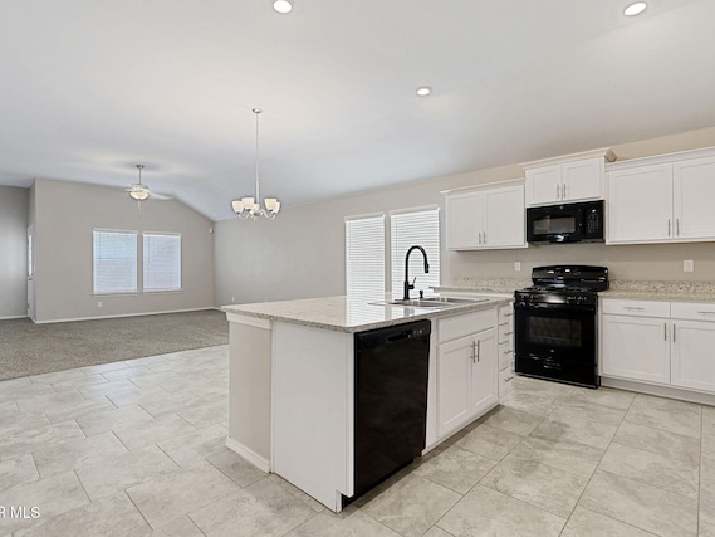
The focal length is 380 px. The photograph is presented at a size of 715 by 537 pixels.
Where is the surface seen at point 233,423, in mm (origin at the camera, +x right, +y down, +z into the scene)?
(-823, 1021, 2527)

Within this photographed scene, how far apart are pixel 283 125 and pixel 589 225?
11.6 feet

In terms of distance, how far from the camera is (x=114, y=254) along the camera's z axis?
863 cm

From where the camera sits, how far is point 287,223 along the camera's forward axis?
8.26m

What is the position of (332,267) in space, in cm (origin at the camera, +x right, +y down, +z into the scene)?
(-48, -3, 730)

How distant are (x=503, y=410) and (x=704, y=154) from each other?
9.24 ft

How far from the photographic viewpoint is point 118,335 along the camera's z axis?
6.47 metres

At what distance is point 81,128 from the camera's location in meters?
4.80

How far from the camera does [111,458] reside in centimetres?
240

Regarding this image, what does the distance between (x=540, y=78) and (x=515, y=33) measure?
82 centimetres

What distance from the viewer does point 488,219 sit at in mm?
4709

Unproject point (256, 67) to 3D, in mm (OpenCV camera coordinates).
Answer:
(-854, -1708, 3246)

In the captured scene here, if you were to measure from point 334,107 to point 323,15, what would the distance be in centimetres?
149

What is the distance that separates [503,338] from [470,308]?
78 cm

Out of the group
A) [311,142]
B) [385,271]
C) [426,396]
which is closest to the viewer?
[426,396]

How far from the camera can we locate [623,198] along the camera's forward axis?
3.74 meters

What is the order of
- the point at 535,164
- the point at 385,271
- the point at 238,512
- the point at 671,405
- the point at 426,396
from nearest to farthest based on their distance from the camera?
the point at 238,512 < the point at 426,396 < the point at 671,405 < the point at 535,164 < the point at 385,271

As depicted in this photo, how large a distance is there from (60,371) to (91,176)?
15.4 feet

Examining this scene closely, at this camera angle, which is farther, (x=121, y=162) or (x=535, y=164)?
(x=121, y=162)

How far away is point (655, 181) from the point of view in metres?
3.56

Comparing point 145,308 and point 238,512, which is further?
point 145,308

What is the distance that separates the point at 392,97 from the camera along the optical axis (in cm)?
380

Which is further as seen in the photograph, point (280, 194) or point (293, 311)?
point (280, 194)
